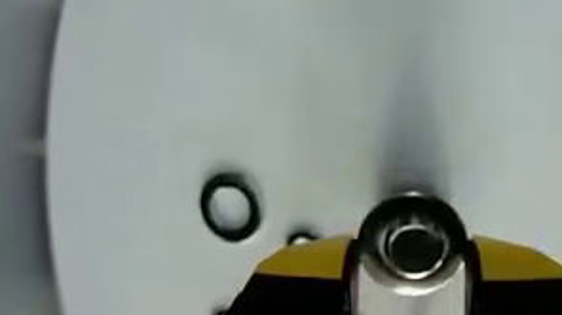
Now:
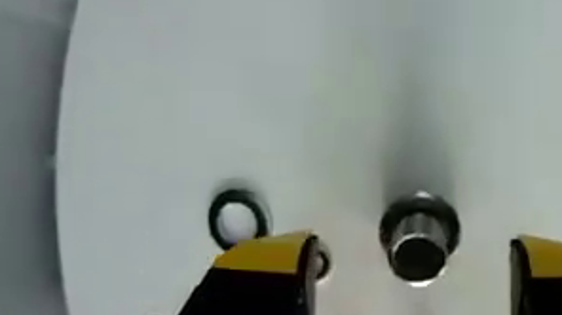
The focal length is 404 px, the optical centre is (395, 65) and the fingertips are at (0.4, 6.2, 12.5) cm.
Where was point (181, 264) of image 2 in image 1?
[174, 252]
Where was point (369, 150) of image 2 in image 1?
[362, 138]
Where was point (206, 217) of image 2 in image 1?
[197, 201]
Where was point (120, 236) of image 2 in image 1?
[114, 222]
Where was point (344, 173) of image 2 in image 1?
[336, 160]
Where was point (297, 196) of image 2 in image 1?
[288, 183]
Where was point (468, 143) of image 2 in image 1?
[463, 134]
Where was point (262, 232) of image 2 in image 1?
[255, 217]
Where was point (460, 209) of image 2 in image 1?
[455, 203]
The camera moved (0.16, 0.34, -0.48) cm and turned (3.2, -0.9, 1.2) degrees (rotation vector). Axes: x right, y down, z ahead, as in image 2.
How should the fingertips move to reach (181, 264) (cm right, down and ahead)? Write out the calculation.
Same point in image 1: (174, 252)
Lens distortion: too large to triangulate
Depth ≈ 17.5 cm
Right of the camera ≈ -11.5 cm
Down from the camera ≈ 10.7 cm
From the fingertips = (right, down, depth) - fingertips = (-11.5, 10.7, 17.5) - (0.4, 6.2, 12.5) = (-11.9, 4.5, 5.0) cm
Would the fingertips close on that exact spot? no
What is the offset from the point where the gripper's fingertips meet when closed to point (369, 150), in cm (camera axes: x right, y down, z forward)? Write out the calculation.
Same point in image 1: (362, 138)
Lens distortion: too large to triangulate
Depth ≈ 18.6 cm
Right of the camera = (x - centre x) * depth / focal length = (369 - 395) * 18.6 / 404 = -1.2 cm
Down from the camera = (y - centre y) * depth / focal length = (150 - 65) * 18.6 / 404 = 3.9 cm
From the fingertips = (right, down, depth) - fingertips = (-1.2, 3.9, 18.6) - (0.4, 6.2, 12.5) = (-1.6, -2.3, 6.1) cm
Would the fingertips close on that exact spot? no
